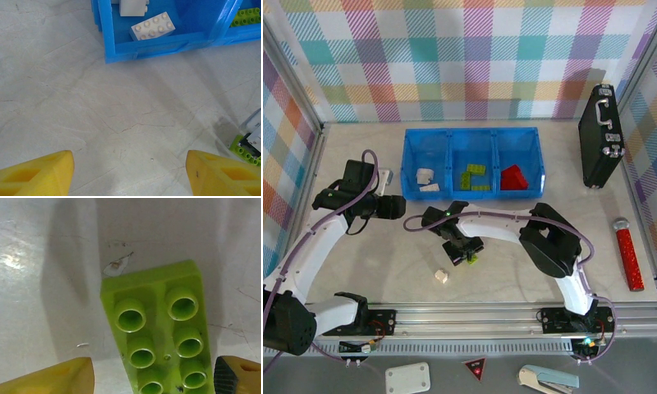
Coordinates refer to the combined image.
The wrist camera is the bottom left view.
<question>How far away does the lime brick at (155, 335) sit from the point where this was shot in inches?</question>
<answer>3.4 inches</answer>
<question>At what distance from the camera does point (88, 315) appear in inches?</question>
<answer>3.7 inches</answer>
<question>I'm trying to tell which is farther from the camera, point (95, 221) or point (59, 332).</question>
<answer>Point (59, 332)</answer>
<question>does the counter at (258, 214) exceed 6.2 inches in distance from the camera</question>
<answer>No</answer>
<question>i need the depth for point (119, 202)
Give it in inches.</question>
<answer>2.9 inches</answer>
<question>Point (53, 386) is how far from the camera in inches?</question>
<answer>2.9 inches</answer>
